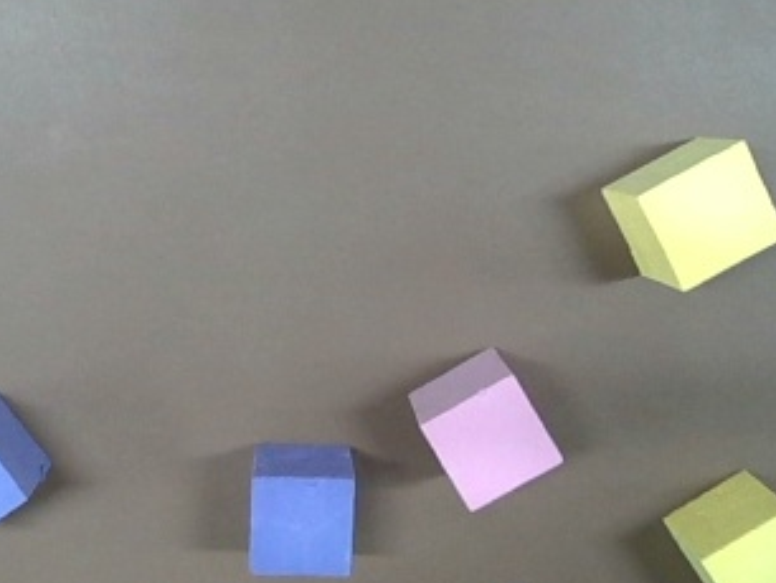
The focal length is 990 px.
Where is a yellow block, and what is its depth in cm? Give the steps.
Location: (696, 211)
Endpoints: (630, 245), (760, 180)
Size in the image = sqrt((760 - 630)^2 + (245 - 180)^2) = 145 px
True size: about 7.5 cm
Distance = focal length * true size / size in the image = 990 * 7.5 / 145 = 51.2 cm
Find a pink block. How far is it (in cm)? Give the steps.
Location: (488, 434)
Endpoints: (450, 370), (516, 484)
Size in the image = sqrt((516 - 450)^2 + (484 - 370)^2) = 132 px
True size: about 7.6 cm
Distance = focal length * true size / size in the image = 990 * 7.6 / 132 = 57.0 cm
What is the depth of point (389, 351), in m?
0.605
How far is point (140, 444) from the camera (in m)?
0.620
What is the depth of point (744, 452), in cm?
60.8
